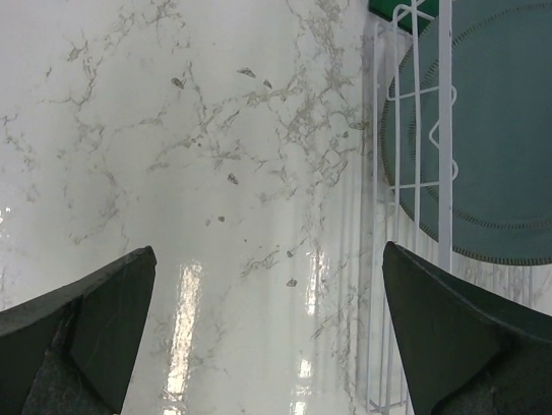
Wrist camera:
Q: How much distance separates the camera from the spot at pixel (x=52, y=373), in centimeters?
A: 8.1
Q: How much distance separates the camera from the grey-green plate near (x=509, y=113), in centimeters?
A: 30.7
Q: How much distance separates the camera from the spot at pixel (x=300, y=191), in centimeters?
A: 35.6
